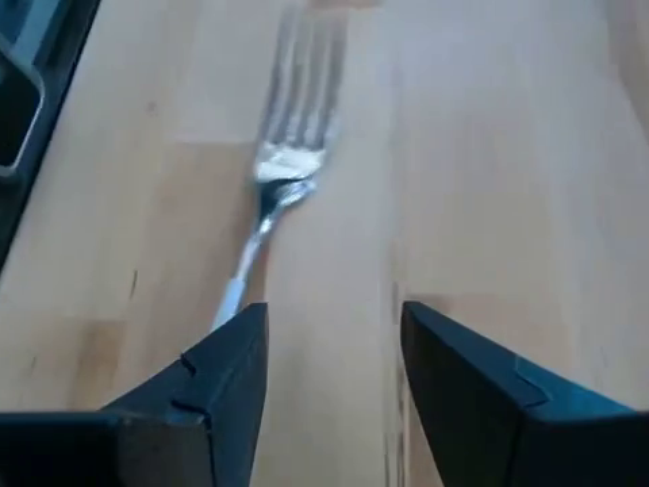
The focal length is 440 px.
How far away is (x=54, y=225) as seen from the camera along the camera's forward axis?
0.527 feet

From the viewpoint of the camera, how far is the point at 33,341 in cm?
14.2

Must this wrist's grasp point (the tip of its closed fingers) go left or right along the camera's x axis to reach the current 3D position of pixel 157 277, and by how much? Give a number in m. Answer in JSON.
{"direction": "left", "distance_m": 0.061}

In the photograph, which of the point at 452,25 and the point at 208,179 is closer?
the point at 208,179

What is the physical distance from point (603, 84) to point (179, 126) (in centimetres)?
16.1

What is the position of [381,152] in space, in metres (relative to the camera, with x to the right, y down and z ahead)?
(0.020, -0.033, 0.162)

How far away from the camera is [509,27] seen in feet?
0.595

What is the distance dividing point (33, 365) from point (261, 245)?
0.085m

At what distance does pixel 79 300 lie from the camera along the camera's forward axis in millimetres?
147

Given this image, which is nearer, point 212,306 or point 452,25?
point 212,306

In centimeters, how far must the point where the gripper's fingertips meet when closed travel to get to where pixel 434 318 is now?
2.4

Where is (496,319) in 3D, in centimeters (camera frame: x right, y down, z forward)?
(5.1, 2.3, 13.4)

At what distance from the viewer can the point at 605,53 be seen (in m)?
0.172

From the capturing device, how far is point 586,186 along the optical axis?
0.492 feet

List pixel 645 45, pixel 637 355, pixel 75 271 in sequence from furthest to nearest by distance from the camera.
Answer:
pixel 645 45 → pixel 75 271 → pixel 637 355

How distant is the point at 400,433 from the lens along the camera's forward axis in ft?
0.405

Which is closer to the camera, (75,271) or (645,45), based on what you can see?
(75,271)

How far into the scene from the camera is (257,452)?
0.124m

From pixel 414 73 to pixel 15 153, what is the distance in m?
0.155

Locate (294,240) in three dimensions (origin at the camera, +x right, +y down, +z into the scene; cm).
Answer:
(-1.1, -0.1, 15.0)

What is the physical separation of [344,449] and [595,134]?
5.28 inches

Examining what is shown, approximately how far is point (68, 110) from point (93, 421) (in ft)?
0.628

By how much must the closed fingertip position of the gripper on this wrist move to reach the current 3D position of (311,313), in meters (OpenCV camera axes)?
(-0.008, 0.003, 0.030)

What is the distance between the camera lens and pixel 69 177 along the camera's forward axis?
0.555 feet

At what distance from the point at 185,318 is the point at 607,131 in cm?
15.7

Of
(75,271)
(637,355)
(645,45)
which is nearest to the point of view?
(637,355)

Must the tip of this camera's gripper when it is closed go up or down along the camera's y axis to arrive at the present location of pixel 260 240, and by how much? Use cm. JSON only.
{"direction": "up", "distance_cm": 2.0}
